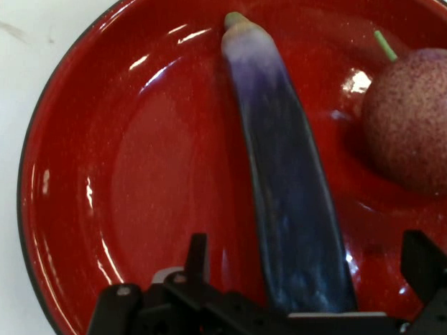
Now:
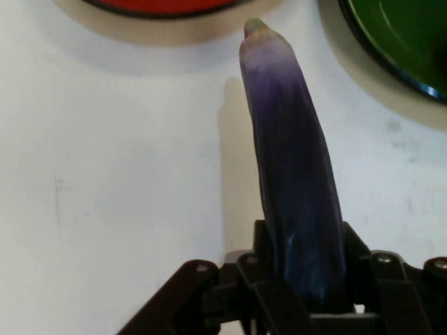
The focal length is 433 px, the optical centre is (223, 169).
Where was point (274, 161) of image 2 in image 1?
moved
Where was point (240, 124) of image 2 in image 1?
out of view
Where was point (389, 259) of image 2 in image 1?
on the gripper
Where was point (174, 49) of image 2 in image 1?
out of view
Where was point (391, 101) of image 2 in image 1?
out of view
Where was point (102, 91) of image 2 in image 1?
out of view
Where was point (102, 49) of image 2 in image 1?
out of view
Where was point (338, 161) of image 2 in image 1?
out of view
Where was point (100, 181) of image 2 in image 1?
out of view
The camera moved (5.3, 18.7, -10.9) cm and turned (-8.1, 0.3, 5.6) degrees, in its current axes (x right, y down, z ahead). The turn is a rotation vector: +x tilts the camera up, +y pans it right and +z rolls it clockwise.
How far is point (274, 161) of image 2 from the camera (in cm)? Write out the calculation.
Match in image 1: it moved, so can't triangulate
Depth ≈ 16.4 cm
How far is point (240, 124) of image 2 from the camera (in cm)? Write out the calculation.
Match in image 1: out of view, so can't triangulate
Depth ≈ 30.9 cm
